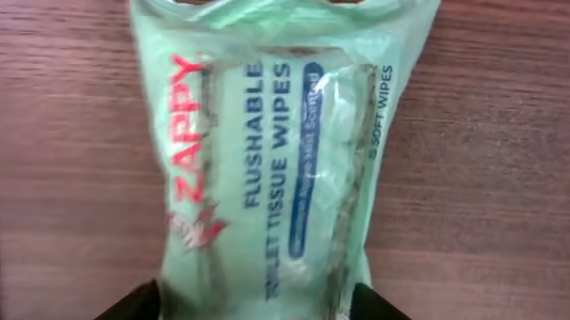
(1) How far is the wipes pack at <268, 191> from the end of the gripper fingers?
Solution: ~1.4 inches.
